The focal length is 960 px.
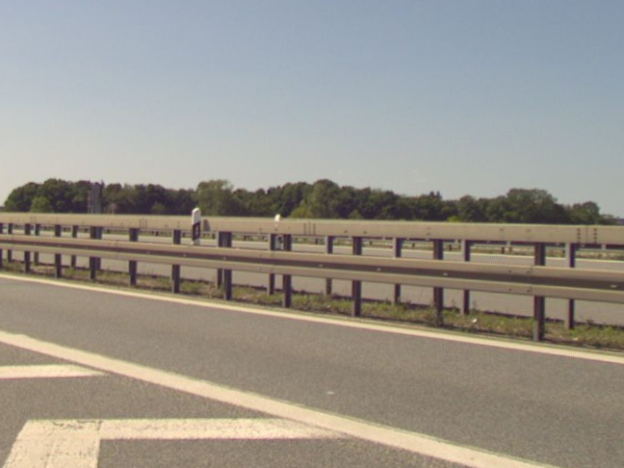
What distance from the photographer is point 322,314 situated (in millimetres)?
12855

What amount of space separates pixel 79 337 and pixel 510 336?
477cm

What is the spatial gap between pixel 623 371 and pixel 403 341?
2248 mm

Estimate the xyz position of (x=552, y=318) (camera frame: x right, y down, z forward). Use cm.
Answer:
(302, 104, 1320)

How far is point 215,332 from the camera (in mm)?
10347

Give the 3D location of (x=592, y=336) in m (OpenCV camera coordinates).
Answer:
(2.99, 1.08, 11.24)

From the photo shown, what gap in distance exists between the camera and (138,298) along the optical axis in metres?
14.0

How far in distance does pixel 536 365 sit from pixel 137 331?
153 inches

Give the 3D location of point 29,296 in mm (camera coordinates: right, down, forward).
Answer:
(-4244, 915, 14003)

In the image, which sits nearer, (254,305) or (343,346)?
(343,346)

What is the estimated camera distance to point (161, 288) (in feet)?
54.9

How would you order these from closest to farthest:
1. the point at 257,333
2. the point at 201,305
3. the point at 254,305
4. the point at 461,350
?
the point at 461,350, the point at 257,333, the point at 201,305, the point at 254,305

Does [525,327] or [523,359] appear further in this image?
[525,327]

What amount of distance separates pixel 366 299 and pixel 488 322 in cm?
313

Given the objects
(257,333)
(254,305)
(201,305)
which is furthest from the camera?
(254,305)

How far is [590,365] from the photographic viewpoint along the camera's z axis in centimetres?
868

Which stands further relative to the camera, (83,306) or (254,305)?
(254,305)

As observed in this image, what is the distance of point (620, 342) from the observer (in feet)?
36.3

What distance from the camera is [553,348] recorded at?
9.62 metres

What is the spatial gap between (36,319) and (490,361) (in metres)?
5.35

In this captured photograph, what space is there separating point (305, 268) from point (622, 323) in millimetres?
4194

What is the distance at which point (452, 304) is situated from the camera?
14.2 m

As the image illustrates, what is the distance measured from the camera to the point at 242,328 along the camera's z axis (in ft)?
34.8
